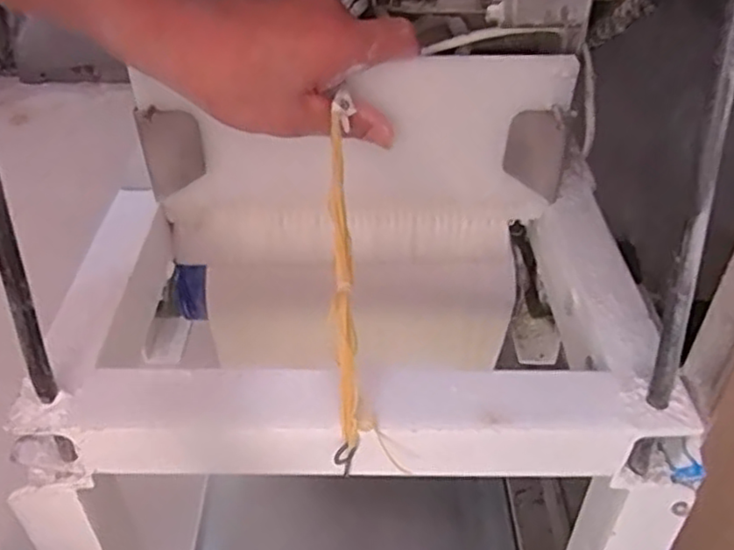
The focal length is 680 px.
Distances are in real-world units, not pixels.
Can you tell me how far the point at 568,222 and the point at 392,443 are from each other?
0.21 metres

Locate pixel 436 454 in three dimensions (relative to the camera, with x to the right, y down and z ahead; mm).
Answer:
(35, 89, 338)

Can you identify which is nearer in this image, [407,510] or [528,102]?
[528,102]

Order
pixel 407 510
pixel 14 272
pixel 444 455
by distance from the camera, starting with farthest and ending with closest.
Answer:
1. pixel 407 510
2. pixel 444 455
3. pixel 14 272

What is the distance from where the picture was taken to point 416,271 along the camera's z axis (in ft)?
1.69

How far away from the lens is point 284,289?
0.51 metres

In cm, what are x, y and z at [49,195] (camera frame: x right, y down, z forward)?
(-97.8, -24.4, 209.5)

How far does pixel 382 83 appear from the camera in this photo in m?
0.41

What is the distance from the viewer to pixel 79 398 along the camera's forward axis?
0.34m

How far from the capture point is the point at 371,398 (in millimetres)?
334

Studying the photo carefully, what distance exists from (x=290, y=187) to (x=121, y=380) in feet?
0.64

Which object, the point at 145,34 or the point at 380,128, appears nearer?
the point at 145,34

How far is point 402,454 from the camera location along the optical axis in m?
0.34

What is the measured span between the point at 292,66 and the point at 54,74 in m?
2.07

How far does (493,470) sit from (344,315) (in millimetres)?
110

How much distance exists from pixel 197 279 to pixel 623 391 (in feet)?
1.02

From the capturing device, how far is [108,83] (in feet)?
6.94

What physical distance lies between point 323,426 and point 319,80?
0.19m

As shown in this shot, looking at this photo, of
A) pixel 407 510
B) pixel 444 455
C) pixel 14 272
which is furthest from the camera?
pixel 407 510

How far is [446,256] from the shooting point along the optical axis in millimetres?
512

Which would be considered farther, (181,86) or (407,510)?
(407,510)

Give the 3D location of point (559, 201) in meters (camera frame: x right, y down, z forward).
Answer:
(0.137, -0.052, 0.483)

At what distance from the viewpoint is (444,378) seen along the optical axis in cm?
35.0
